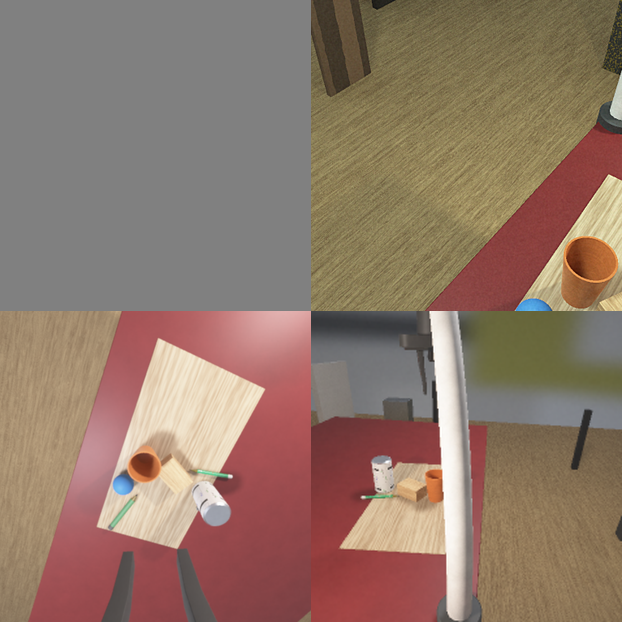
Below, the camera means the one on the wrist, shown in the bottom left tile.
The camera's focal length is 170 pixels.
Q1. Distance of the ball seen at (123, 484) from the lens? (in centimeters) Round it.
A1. 44 cm.

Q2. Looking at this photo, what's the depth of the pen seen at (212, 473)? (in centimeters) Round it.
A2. 49 cm.

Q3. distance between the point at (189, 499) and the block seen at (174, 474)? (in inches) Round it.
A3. 5 in.

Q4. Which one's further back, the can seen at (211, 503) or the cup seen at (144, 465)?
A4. The cup.

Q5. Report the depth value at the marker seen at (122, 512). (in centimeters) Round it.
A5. 51 cm.

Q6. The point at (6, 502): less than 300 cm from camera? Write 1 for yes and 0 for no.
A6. 1

